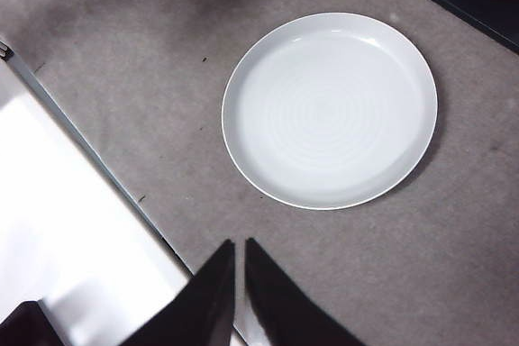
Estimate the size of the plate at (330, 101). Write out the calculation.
Actual size ≈ 18.6 cm
Opposite edges: (222, 111), (436, 111)
Apparent size = 436 − 222 = 214 px
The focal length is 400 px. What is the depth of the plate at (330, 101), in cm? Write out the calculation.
Depth = focal length × actual size ÷ apparent size = 400 × 18.6 ÷ 214 = 34.8 cm
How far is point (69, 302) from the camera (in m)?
0.393
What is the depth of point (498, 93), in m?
0.337
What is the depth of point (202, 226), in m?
0.379
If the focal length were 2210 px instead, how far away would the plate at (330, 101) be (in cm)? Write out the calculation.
Depth = focal length × actual size ÷ apparent size = 2210 × 18.6 ÷ 214 = 192.1 cm
